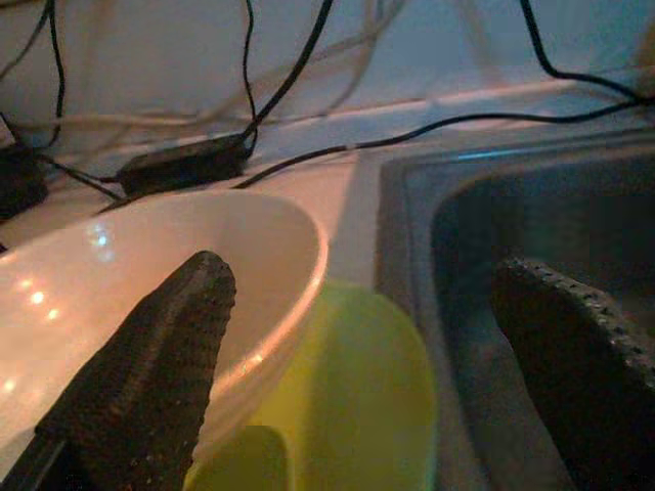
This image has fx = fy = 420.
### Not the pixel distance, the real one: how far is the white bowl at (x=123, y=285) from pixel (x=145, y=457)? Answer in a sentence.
They're about 160 mm apart.

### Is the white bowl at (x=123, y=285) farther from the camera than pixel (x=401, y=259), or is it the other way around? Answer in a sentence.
Pixel (x=401, y=259) is farther.

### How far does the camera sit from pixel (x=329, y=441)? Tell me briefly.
About 155 mm from the camera.

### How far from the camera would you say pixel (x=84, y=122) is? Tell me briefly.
Somewhere near 468 mm.

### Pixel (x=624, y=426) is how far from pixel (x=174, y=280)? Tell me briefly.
81 mm or so.

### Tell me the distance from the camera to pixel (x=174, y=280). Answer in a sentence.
That's 83 mm.

